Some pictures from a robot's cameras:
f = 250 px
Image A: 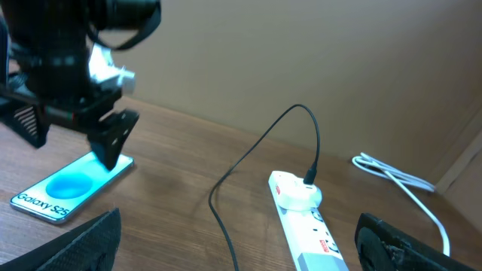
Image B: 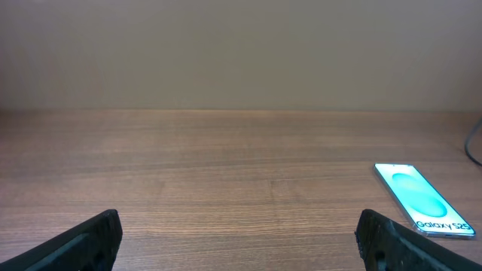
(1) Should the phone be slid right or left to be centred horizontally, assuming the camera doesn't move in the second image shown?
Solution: Left
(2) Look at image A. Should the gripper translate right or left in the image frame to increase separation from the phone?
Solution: Right
